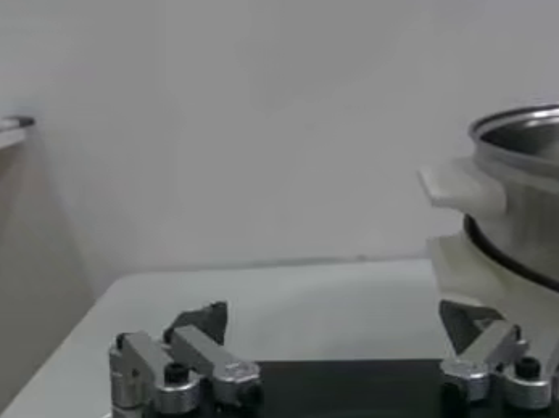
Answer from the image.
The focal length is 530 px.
Q1. Need depth of point x=334, y=134 from the camera. A rough figure will do.
A1. 65 centimetres

Q2. How far does the camera sit from point x=7, y=126? A rough figure will do.
A2. 65 centimetres

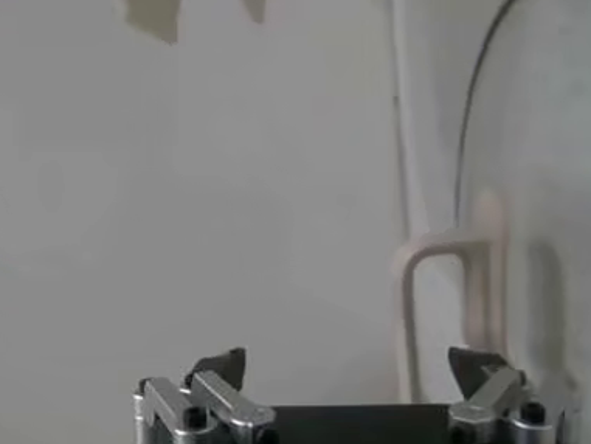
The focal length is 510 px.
Q3. Need depth of the lid handle near x=494, y=297 from the camera. A rough figure will do.
A3. 31 centimetres

Q4. How far does the camera sit from point x=193, y=267? A rough figure will do.
A4. 63 centimetres

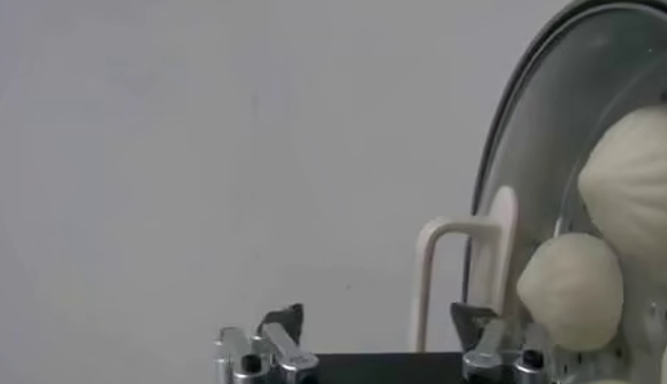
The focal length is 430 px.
Q5. Need depth of the baozi near x=570, y=291 from the camera. A rough figure will do.
A5. 25 centimetres

Q6. How far does the camera sit from point x=334, y=136? A rough figure will do.
A6. 52 centimetres

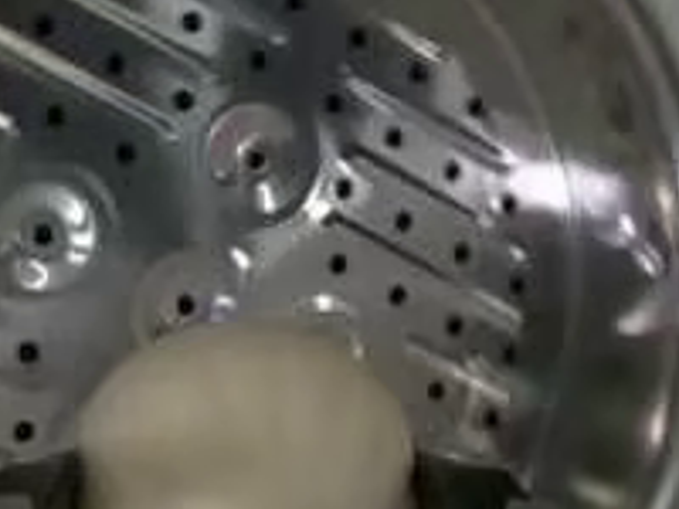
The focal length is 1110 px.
Q7. Need depth of the bun near x=246, y=439 from the camera. A rough figure will do.
A7. 23 centimetres

Q8. How far does the camera sit from the perforated tray near x=120, y=100? A rough figure will do.
A8. 33 centimetres

